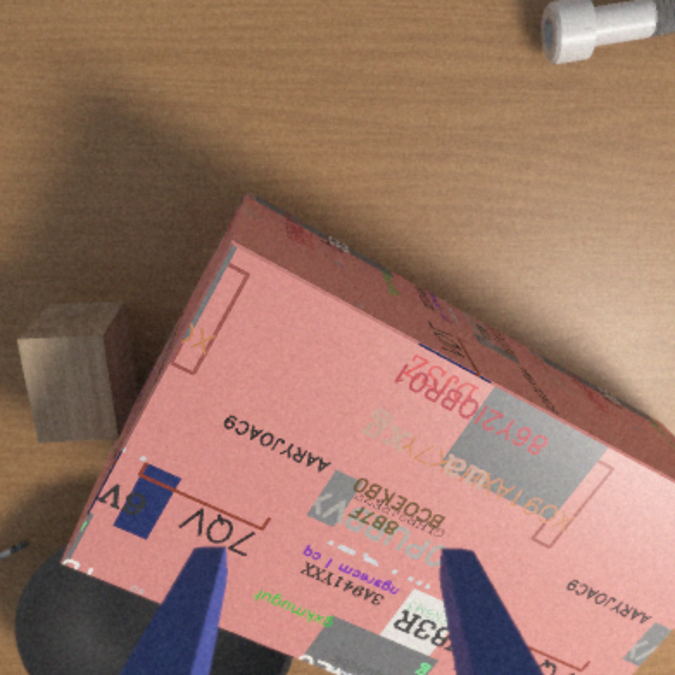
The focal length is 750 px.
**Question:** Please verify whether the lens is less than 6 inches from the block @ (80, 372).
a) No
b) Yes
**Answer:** a) No

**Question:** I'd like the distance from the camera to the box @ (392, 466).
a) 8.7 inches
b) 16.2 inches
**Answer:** a) 8.7 inches

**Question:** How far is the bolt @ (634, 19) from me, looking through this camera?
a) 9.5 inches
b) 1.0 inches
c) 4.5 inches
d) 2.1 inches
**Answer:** a) 9.5 inches

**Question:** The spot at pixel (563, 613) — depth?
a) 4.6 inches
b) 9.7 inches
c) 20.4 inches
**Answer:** b) 9.7 inches

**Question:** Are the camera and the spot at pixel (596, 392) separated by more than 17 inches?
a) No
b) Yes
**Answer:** a) No

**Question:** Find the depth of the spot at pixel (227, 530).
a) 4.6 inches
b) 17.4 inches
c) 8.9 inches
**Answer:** c) 8.9 inches

